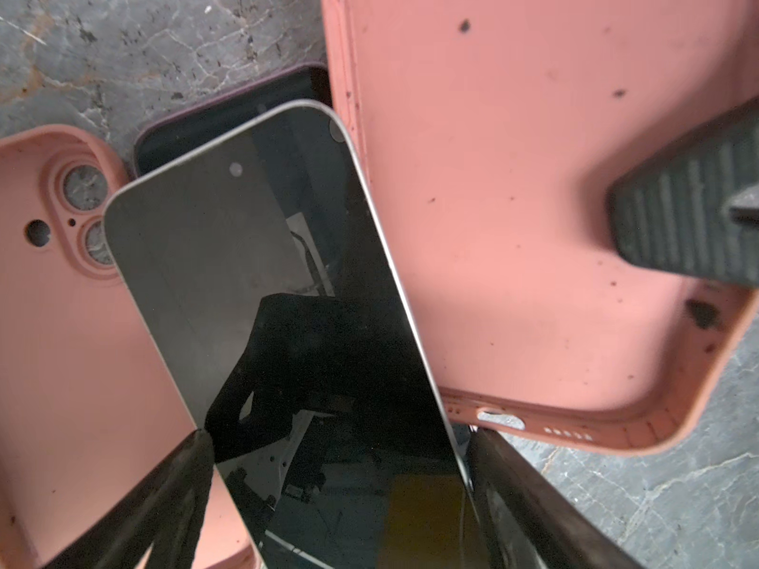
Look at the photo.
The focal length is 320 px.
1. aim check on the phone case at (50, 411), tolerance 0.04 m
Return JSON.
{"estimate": false}
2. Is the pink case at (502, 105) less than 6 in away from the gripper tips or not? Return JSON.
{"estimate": true}
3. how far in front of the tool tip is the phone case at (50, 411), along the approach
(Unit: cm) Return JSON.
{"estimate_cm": 1.2}
